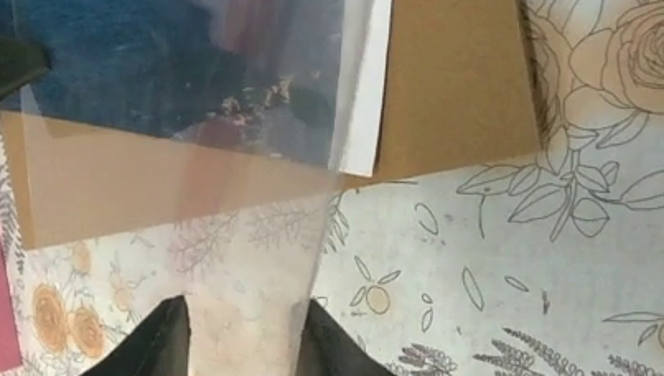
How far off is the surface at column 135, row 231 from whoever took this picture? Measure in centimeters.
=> 31.6 cm.
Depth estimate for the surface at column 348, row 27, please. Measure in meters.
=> 0.226 m.
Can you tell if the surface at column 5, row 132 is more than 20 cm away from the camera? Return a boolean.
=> True
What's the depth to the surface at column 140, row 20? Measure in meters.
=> 0.292 m.
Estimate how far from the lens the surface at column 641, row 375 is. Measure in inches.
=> 7.2 in.
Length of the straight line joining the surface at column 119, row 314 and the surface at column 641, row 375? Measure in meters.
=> 0.235 m.
